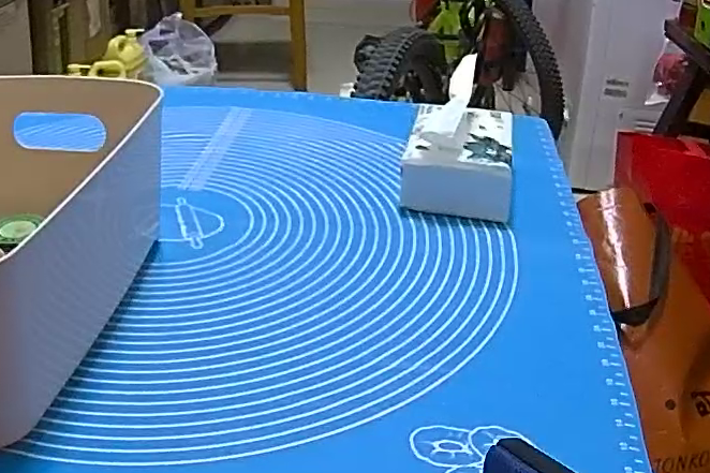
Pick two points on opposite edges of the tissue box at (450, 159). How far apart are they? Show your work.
Physical size ≈ 8.8 cm
Opposite edges: (403, 152), (510, 168)
Size in the image = √((510 - 403)² + (168 - 152)²) = 108 px
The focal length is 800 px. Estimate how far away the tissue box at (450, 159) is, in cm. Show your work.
Depth = focal length · physical size / size in the image = 800 · 8.8 / 108 = 65.2 cm
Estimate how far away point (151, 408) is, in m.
0.443
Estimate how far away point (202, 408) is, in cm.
44.5
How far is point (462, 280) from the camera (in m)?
0.558
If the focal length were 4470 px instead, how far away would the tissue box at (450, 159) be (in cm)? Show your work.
Depth = focal length · physical size / size in the image = 4470 · 8.8 / 108 = 364.2 cm
